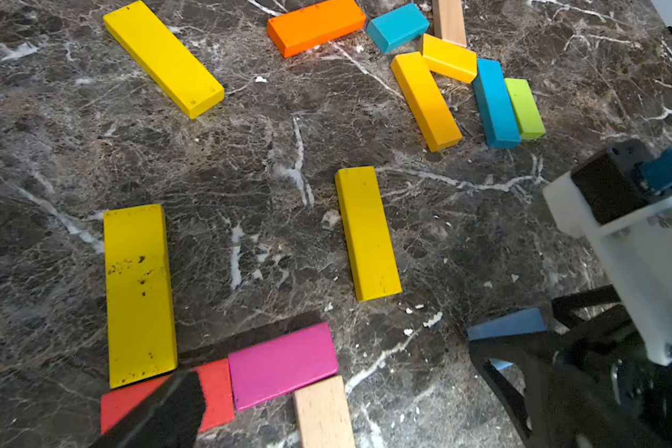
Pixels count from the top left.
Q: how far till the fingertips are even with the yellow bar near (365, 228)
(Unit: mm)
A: 152
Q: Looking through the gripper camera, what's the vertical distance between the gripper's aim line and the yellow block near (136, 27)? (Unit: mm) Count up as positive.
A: 64
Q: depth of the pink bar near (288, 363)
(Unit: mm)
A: 210
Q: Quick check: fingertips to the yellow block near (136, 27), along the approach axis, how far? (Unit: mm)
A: 213
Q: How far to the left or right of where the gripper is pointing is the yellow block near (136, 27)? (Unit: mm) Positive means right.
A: -167
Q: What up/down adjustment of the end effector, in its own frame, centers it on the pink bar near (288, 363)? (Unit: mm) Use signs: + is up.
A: -96
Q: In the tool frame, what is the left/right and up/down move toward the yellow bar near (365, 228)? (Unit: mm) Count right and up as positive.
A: (-3, -57)
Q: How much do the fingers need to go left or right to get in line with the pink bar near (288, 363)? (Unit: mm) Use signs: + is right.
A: -48
